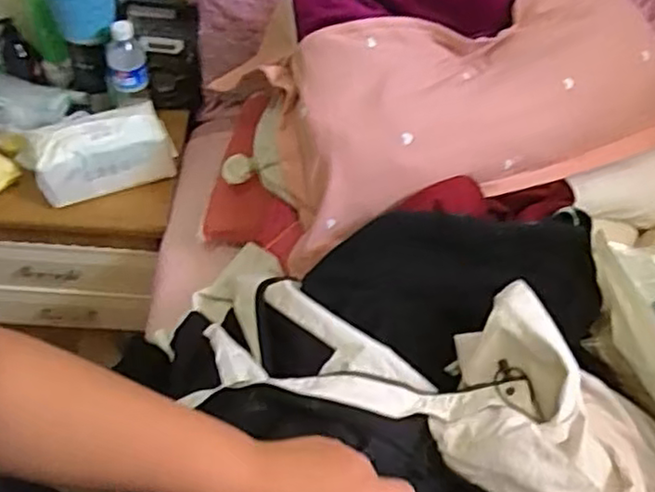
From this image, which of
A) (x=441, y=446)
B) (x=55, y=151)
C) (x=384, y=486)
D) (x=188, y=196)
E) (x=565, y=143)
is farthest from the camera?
(x=188, y=196)

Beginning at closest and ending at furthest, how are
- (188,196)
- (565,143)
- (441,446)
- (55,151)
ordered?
(441,446)
(565,143)
(55,151)
(188,196)

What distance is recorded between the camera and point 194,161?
117.9 cm

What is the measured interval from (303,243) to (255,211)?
18.2cm

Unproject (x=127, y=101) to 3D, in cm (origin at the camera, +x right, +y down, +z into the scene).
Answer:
(-35.6, -25.7, 116.8)

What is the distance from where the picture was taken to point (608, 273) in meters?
0.868

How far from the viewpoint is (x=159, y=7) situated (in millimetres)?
1136

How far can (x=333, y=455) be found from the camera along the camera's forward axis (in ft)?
1.472

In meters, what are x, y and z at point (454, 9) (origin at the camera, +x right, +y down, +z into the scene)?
(0.168, -0.315, 0.892)

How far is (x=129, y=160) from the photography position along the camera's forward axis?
1098 millimetres

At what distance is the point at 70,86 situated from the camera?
4.062ft

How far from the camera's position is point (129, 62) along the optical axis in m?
1.129

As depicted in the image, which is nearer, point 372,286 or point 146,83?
point 372,286

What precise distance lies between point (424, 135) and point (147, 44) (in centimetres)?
58.5

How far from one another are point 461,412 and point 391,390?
0.073 metres

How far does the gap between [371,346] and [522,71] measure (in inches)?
17.35

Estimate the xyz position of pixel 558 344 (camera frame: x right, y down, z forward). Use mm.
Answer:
(222, 95, 650)

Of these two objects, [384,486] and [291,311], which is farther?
[291,311]

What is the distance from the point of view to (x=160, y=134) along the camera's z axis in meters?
1.109

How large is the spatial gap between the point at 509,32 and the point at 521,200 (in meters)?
0.240

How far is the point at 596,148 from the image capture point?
91.6 cm

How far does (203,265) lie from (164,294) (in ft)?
0.262

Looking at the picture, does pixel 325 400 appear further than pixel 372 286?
No
